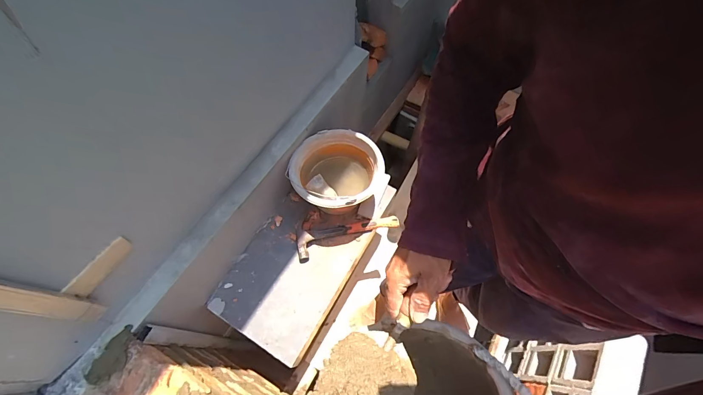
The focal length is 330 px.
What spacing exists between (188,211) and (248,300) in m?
0.30

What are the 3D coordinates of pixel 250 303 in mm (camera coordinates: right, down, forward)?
(-274, 287, 895)

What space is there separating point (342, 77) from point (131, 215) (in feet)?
2.16

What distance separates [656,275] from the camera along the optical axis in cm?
24.6

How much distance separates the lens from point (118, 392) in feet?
2.03

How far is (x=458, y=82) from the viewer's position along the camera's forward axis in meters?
0.37

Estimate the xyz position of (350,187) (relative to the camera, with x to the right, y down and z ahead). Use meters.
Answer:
(-0.003, -0.029, 1.010)

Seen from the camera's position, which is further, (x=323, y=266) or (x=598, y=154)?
(x=323, y=266)

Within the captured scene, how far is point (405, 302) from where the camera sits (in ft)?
1.32

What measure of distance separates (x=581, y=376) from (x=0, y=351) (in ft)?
4.15

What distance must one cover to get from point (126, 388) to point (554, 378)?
1133mm

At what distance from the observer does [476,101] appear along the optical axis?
1.224 ft

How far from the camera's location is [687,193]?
18.0cm

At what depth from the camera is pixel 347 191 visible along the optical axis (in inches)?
39.66

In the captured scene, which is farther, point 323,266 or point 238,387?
point 323,266

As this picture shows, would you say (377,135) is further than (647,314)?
Yes

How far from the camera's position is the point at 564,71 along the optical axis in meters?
0.21

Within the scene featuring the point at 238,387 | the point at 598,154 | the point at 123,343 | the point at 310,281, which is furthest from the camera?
the point at 310,281

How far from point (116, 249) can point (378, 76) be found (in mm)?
1096

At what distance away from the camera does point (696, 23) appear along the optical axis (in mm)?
140

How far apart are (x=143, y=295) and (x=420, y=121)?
1229 millimetres

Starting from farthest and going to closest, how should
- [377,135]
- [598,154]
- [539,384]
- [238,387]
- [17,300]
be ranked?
[377,135] → [539,384] → [238,387] → [17,300] → [598,154]

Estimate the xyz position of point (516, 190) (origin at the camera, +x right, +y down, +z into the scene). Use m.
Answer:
(0.177, -0.007, 0.354)
